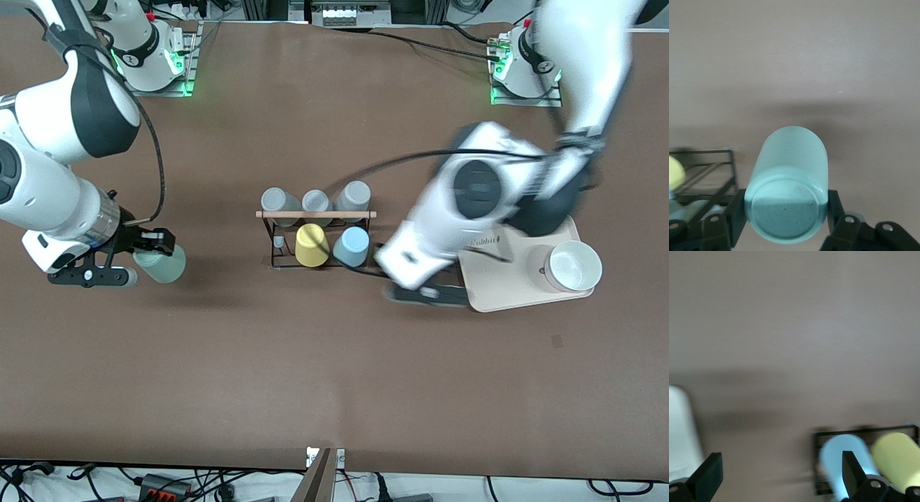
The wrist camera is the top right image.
The direct distance between the mint cup at <788, 193> and the point at <757, 85> works out to 31.2 cm.
The mint cup at <788, 193> is at a depth of 13.1 cm.
In this image, the depth of the point at <908, 54> is roughly 36.0 cm.
The estimated depth of the point at <896, 31> from the camera is 35.4 cm.
From where the picture was taken, the point at <848, 64> is about 37.8 cm away.
The real-world distance between the point at <822, 83> and the point at <908, 54> is approximately 16.3 cm.
